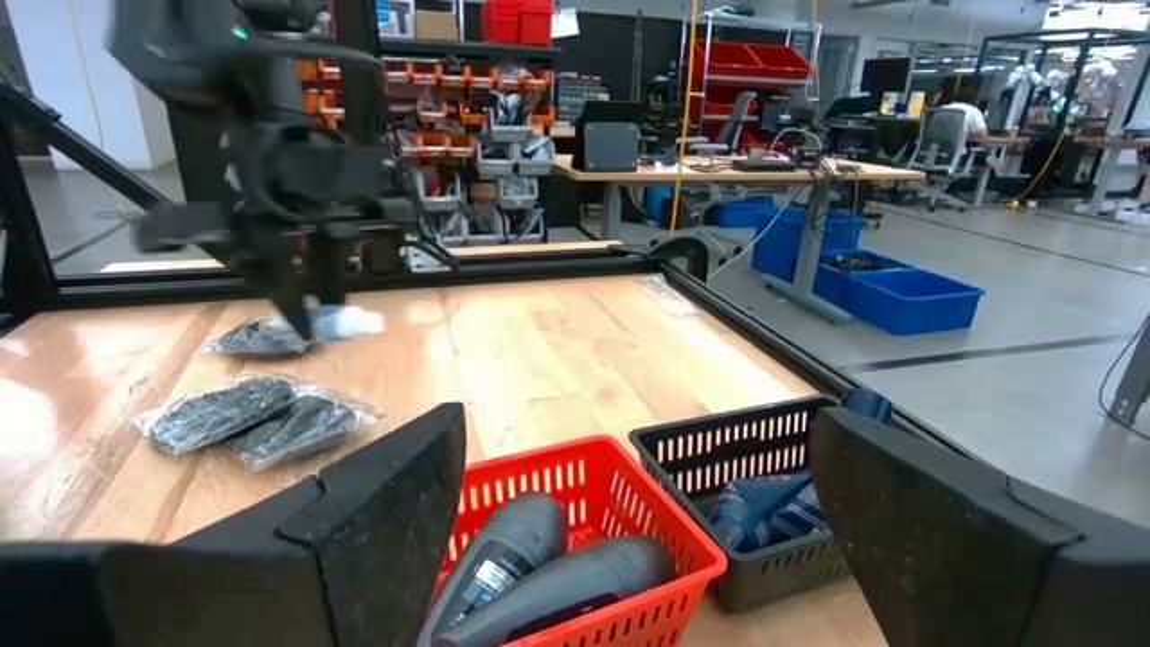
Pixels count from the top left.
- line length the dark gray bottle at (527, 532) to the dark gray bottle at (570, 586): 1.6 inches
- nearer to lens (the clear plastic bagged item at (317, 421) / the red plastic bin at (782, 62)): The clear plastic bagged item
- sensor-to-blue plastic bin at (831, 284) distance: 123.1 inches
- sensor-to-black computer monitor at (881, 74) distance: 192.7 inches
